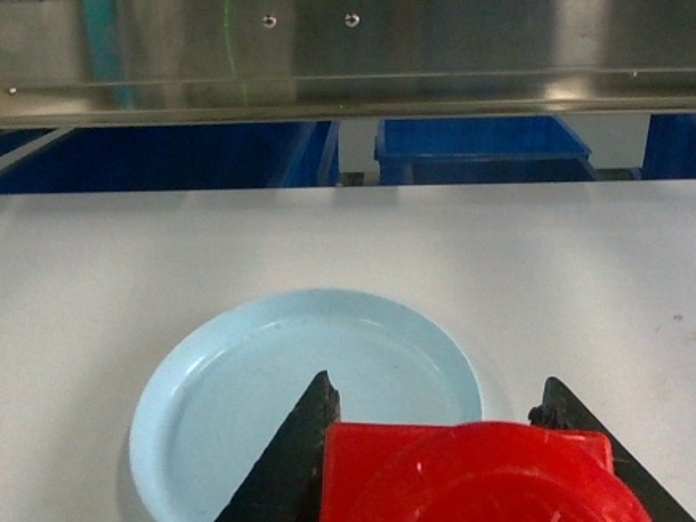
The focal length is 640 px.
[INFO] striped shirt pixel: not found
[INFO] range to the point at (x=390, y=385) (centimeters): 37
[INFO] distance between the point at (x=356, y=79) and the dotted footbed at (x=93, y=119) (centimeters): not in frame
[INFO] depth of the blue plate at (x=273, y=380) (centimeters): 38
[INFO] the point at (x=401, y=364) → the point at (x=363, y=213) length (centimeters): 17
